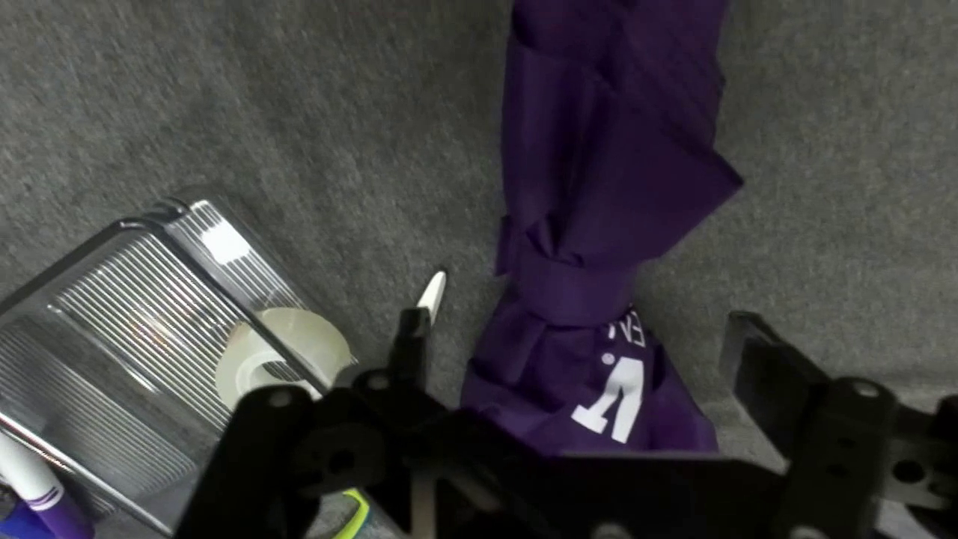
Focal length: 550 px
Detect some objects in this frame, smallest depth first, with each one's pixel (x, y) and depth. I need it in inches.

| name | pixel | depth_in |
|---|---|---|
| purple fabric bag | [610, 107] | 6.2 |
| clear tape roll | [241, 370] | 9.2 |
| clear plastic tray | [109, 357] | 9.8 |
| purple and white marker | [23, 469] | 10.0 |

